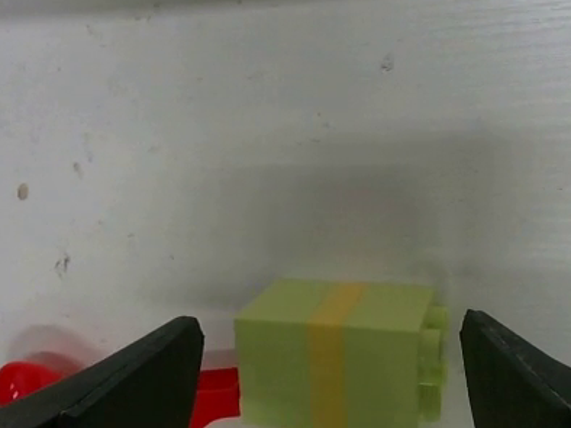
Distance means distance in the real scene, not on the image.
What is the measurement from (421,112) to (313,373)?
0.073m

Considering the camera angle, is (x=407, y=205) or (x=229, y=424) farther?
(x=229, y=424)

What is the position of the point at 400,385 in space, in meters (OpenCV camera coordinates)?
(0.028, 0.041, 0.134)

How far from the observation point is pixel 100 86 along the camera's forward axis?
18.2 cm

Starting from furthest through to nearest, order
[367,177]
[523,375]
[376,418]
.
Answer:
[367,177]
[376,418]
[523,375]

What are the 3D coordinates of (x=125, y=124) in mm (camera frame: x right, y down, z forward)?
(-48, -27, 182)

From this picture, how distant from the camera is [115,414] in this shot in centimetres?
9.8

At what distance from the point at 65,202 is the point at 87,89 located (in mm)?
38

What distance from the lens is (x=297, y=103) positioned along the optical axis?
16.1 cm

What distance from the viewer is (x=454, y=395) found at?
0.163 meters

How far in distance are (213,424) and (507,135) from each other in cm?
13.5

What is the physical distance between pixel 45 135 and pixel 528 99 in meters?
0.147

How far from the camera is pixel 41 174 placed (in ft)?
0.648

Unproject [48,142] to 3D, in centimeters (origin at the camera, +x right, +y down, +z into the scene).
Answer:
(-7.5, -2.2, 19.3)

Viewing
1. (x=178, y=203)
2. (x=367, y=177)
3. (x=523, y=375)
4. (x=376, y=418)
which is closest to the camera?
(x=523, y=375)

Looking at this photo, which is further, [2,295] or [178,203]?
[2,295]

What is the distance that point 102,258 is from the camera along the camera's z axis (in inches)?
7.74

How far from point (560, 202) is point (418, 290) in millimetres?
45

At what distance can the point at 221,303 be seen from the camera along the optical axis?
18.4cm

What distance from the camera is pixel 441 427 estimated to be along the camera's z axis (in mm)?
167

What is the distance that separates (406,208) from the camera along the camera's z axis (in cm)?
15.6

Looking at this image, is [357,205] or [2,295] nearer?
[357,205]

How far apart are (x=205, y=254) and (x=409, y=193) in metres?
0.067
